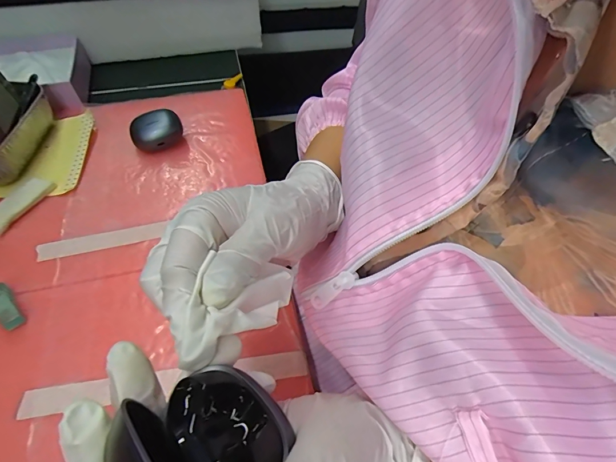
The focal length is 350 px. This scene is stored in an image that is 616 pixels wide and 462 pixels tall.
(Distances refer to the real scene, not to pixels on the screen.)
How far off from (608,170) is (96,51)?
603 millimetres

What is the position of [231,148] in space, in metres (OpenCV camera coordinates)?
(-0.092, -0.098, 0.422)

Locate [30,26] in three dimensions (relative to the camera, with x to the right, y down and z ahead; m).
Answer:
(-0.344, -0.254, 0.437)

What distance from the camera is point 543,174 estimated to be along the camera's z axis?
0.472 feet

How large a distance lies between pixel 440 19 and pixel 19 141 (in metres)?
0.411

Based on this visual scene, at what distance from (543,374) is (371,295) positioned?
8.4 cm

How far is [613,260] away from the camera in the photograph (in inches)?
4.97

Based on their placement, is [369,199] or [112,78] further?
[112,78]

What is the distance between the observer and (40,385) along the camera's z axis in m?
0.265

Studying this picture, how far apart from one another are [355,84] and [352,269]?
0.110 m

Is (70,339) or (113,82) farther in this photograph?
(113,82)

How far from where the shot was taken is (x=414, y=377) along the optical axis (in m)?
0.151

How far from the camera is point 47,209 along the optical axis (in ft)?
1.159

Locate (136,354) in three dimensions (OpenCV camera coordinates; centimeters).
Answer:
(-7.3, 5.3, 15.1)

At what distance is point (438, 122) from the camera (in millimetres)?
196

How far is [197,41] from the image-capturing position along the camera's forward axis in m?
0.530

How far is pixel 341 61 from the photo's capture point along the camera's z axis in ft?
4.812

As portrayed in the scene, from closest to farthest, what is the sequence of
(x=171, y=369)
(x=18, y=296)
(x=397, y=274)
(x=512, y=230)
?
(x=512, y=230) < (x=397, y=274) < (x=171, y=369) < (x=18, y=296)

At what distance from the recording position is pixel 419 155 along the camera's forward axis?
0.195 metres

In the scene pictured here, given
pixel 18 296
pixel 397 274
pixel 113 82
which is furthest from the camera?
pixel 113 82

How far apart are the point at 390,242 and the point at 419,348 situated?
0.186ft

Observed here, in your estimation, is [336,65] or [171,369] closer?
[171,369]

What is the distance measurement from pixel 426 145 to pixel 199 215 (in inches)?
5.06
